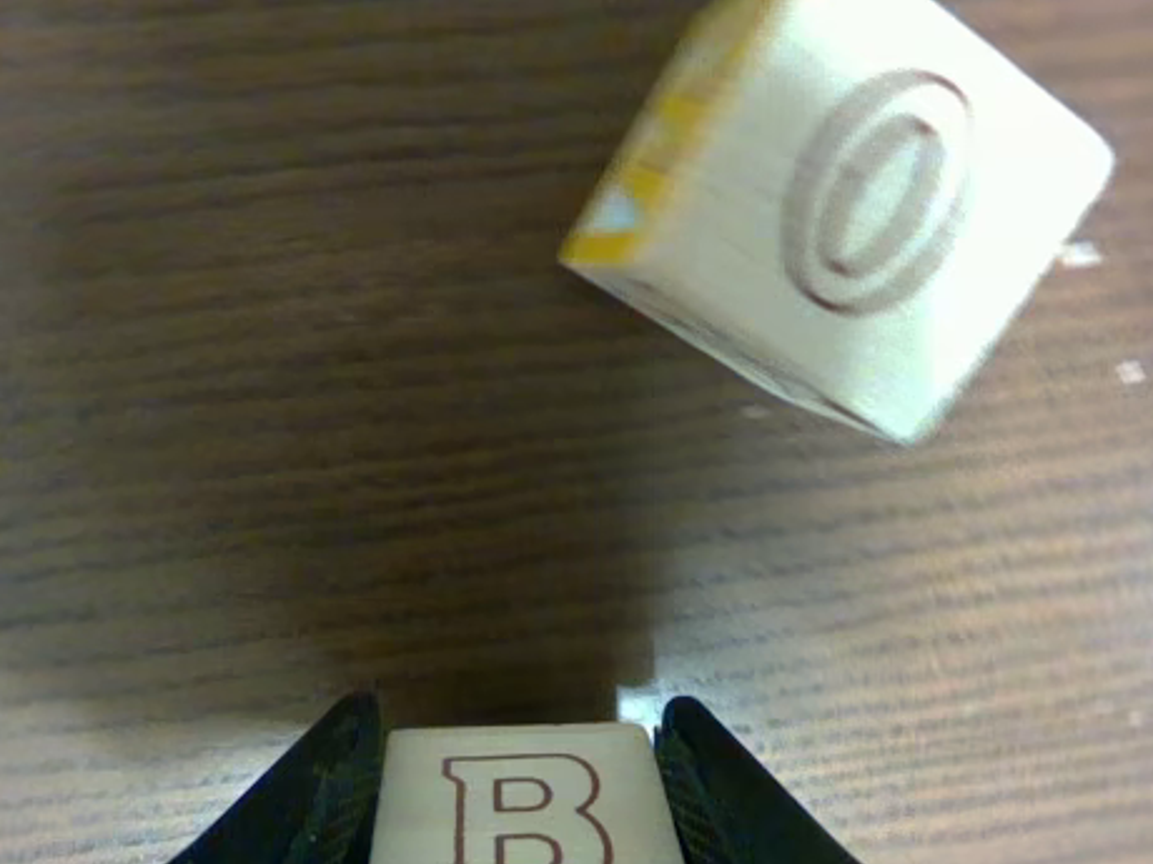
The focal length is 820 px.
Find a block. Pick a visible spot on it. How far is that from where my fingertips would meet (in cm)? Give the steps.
Where the fingertips would meet: at (511, 738), depth ≈ 9.5 cm
Block: at (522, 815), depth ≈ 7.6 cm
Ahead = object depth − fingertip depth = 7.6 − 9.5 = -1.9 cm
Right of the fingertips ≈ 0.1 cm
Down from the fingertips ≈ 0.0 cm
Total distance = √(ahead² + right² + down²) = √((-1.9)² + 0.1² + 0.0²) = 1.9 cm
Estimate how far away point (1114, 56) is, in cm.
9.2
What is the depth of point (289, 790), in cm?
6.9
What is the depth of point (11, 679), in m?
0.093
